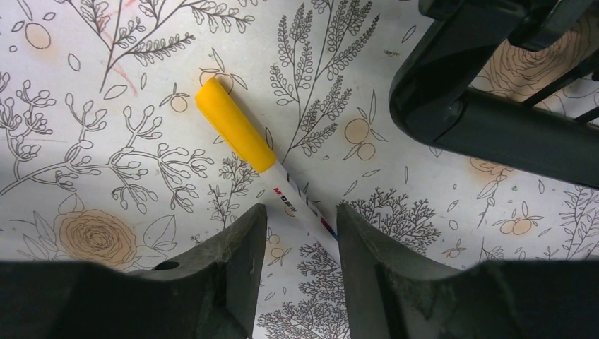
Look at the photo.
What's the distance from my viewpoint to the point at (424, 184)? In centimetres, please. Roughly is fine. 15 centimetres.
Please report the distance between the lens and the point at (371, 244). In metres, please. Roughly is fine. 0.09 metres.
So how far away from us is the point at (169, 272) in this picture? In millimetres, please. 68 millimetres.
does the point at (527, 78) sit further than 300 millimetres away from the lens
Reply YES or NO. NO.
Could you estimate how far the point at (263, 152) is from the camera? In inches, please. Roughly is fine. 5 inches.
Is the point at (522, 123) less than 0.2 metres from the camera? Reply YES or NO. YES.
